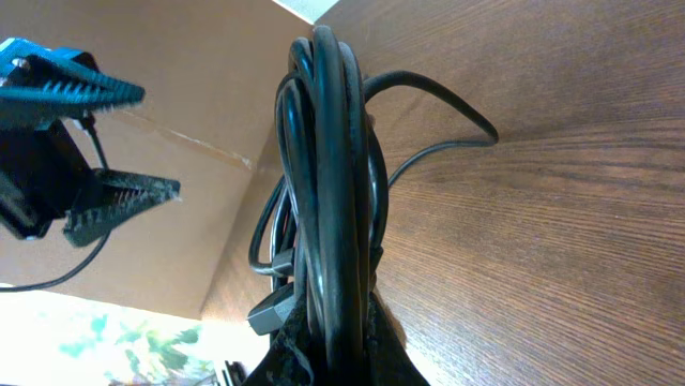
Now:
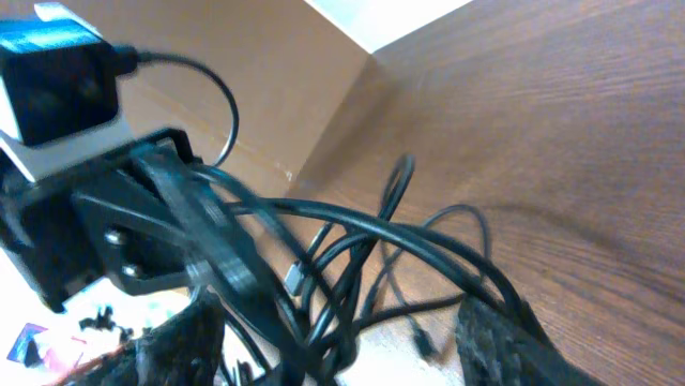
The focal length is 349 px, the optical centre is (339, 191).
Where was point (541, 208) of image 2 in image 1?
[521, 109]
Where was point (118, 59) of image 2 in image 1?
moved
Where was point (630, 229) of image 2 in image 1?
[625, 97]
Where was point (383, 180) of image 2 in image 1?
hidden
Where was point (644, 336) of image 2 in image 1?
[668, 198]
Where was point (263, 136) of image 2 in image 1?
[214, 127]
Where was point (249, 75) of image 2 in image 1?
[186, 63]
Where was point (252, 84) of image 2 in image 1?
[190, 72]
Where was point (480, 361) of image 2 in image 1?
on the gripper
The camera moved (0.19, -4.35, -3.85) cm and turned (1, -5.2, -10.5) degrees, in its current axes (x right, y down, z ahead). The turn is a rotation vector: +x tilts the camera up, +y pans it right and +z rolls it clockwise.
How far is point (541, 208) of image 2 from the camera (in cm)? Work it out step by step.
In image 1: (521, 109)
Lens distortion: small
Without the rotation = (521, 109) rotated by (-1, 5.2, 10.5) degrees = (575, 150)
Shift in y = 150 - 208 = -58 px
Pixels from centre = 150 - 191 = -41 px
Depth = (focal length * move down - pixels from centre * move ahead) / shift = (349 * (-4.35) - (-41) * (-3.85)) / (-58) = (-1518.15 - 157.85) / (-58) = -1676 / (-58) = 28.9 cm
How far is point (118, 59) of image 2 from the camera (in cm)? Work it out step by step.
In image 1: it moved, so can't triangulate
Depth: about 15.9 cm
